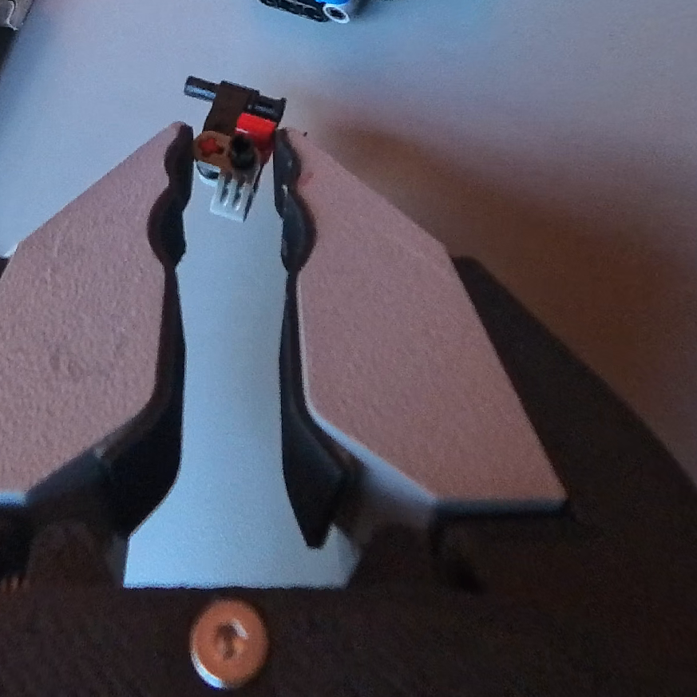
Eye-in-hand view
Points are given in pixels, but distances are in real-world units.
Question: Give me the direct distance from point (275,38) to point (124,73). Answer in a sentence.
Answer: A string stretched from point (275,38) to point (124,73) would measure 49 millimetres.

Question: How much distance separates the camera from point (683,322)? Tell me briefly.
Answer: The photo places point (683,322) at a depth of 142 millimetres.

Question: How far is point (311,49) located from point (624,389)? Tell me briefly.
Answer: Point (311,49) and point (624,389) sit about 109 millimetres from each other.

Question: Which of point (399,224) and point (638,59) is the camera farther from? Answer in a sentence.
Answer: In this photo, of point (399,224) and point (638,59), the more distant one is point (638,59).

Question: Where along the depth axis is point (311,49), counting from the camera? Tell me briefly.
Answer: From the lens, point (311,49) is about 162 millimetres away.

Question: Need depth of point (624,389) from the camera. Tell me briefly.
Answer: The range from the camera to point (624,389) is 144 millimetres.

Question: Where along the depth axis is point (275,38), counting from the camera? Tell me briefly.
Answer: Along the camera's viewing axis, point (275,38) is 165 millimetres out.

Question: Guess how far point (124,73) is from the lens. Tell me briefly.
Answer: Point (124,73) is at a depth of 174 millimetres.

